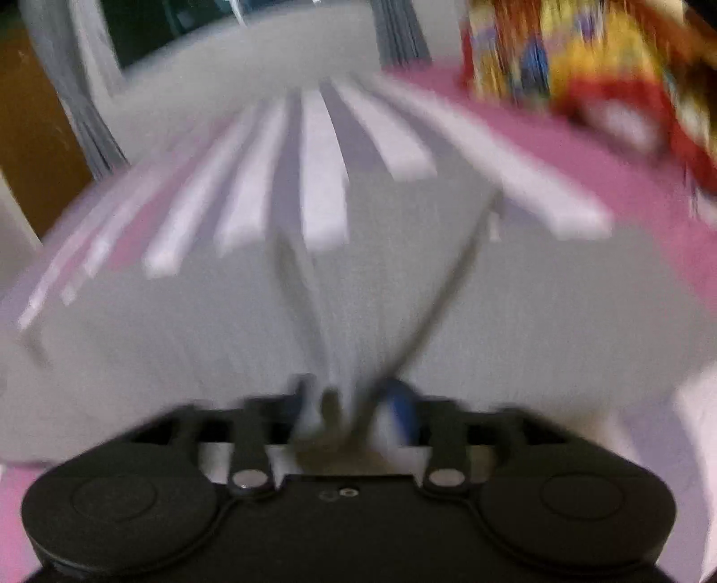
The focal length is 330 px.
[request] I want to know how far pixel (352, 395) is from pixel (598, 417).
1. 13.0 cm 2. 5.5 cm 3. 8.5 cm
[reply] 1.
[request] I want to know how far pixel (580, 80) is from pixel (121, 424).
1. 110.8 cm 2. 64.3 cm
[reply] 2.
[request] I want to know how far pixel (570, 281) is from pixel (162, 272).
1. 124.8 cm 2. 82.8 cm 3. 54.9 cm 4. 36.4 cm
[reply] 4.
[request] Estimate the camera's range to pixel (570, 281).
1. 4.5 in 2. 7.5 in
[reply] 2.
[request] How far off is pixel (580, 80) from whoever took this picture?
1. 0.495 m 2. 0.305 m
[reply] 2.
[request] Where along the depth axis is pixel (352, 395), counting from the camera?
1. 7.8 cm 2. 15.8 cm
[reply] 2.
